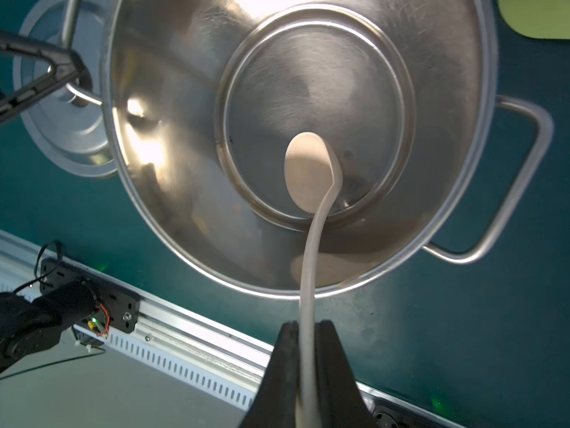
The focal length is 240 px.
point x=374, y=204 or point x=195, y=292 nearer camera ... Point x=374, y=204
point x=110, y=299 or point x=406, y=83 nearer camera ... Point x=406, y=83
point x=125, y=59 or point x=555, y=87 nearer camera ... Point x=125, y=59
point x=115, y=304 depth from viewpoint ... 43.5 cm
